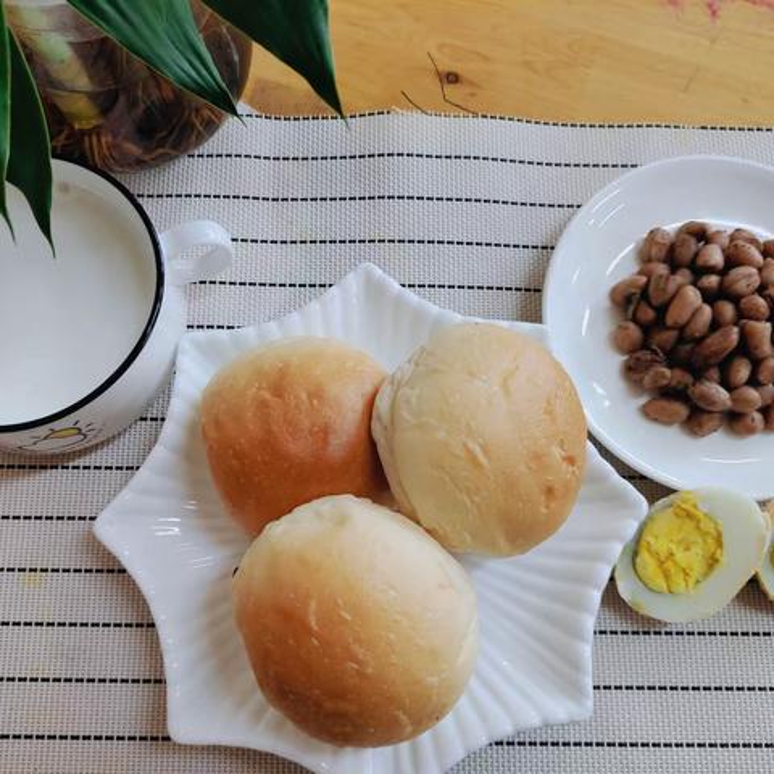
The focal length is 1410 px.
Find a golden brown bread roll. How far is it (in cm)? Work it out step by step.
Location: (357, 621)
Edge pixels: (276, 521), (437, 721)
Span in the image = √((437 − 276)² + (721 − 521)²) = 257 px
Actual span ≈ 7.6 cm
Depth = focal length × actual span / span in the image = 1410 × 7.6 / 257 = 41.7 cm
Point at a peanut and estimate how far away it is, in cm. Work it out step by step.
Location: (666, 410)
Edge pixels: (642, 408), (689, 413)
Span in the image = √((689 − 642)² + (413 − 408)²) = 47 px
Actual span ≈ 1.7 cm
Depth = focal length × actual span / span in the image = 1410 × 1.7 / 47 = 51.0 cm
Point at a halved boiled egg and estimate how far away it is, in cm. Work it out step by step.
Location: (692, 553)
Edge pixels: (626, 602), (758, 508)
Span in the image = √((758 − 626)² + (602 − 508)²) = 162 px
Actual span ≈ 5.5 cm
Depth = focal length × actual span / span in the image = 1410 × 5.5 / 162 = 47.9 cm
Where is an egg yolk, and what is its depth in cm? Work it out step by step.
Location: (678, 547)
Edge pixels: (653, 590), (700, 508)
Span in the image = √((700 − 653)² + (590 − 508)²) = 95 px
Actual span ≈ 3.2 cm
Depth = focal length × actual span / span in the image = 1410 × 3.2 / 95 = 47.5 cm
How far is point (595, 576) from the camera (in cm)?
46.1
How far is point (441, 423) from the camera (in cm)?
42.8
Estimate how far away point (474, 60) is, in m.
0.550
